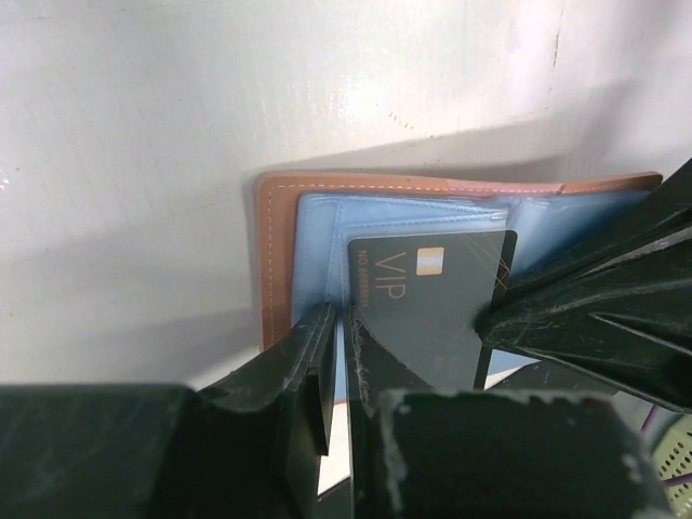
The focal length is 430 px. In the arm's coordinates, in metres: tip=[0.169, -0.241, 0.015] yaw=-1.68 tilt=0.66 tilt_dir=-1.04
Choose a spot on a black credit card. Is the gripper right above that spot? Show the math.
Black credit card: pixel (422, 289)
Where the gripper would land: (326, 297)
Offset right in the image ≈ 0.026 m
Offset up in the image ≈ 0.008 m
Image right, in the arm's axes = (cos(yaw), sin(yaw)) = (cos(-1.68), sin(-1.68)) = (-0.109, -0.994)
Image up, in the arm's axes = (-sin(yaw), cos(yaw)) = (0.994, -0.109)
Move = offset right · image right + offset up · image up = 0.026 · (-0.109, -0.994) + 0.008 · (0.994, -0.109) = (0.005, -0.027) m
Goal = tip + move = (0.169, -0.241) + (0.005, -0.027) = (0.174, -0.268) m
Length of the move = √(0.005² + (-0.027)²) = 0.027 m
Lined up (within 0.02 m)? 0.027 ≥ 0.02, so no
